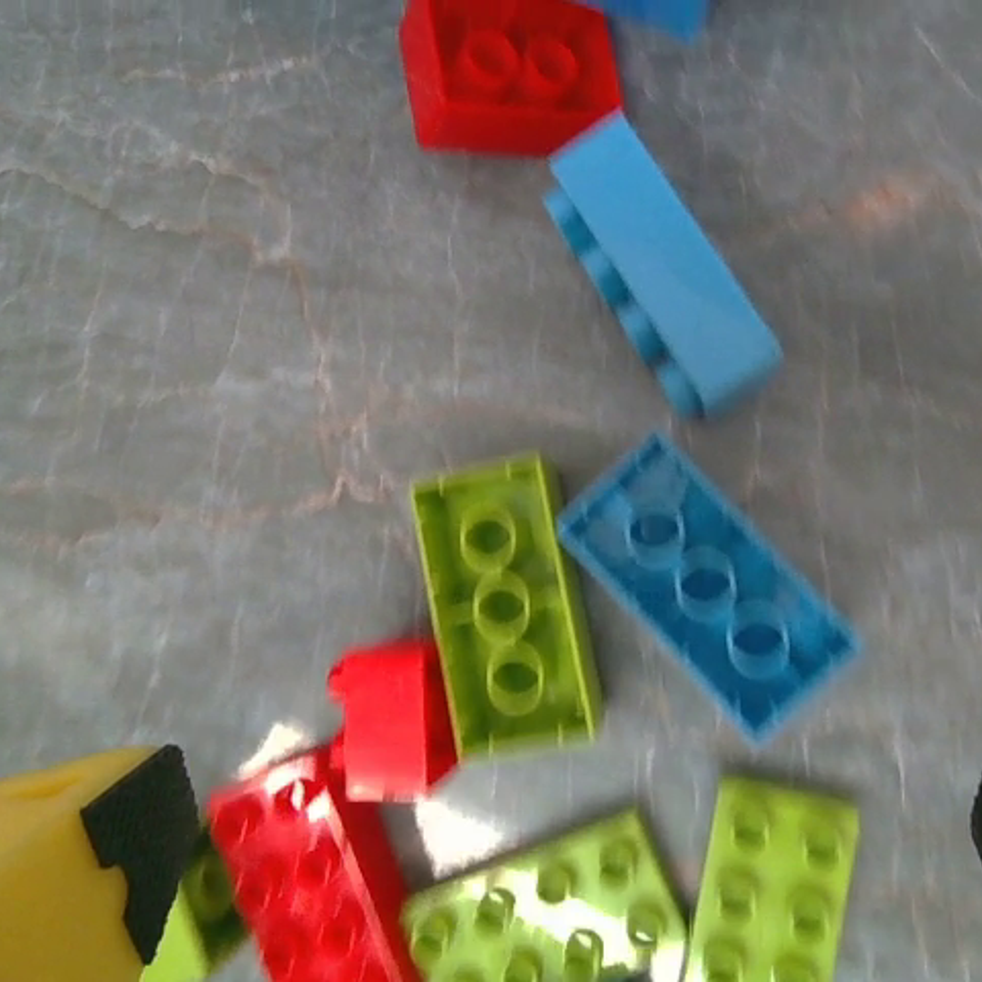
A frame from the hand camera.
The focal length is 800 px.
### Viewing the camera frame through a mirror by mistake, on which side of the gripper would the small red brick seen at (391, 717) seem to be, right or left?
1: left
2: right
2

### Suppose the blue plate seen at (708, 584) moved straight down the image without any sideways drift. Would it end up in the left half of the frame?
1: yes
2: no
2

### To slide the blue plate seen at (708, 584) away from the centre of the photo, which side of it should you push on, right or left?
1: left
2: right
1

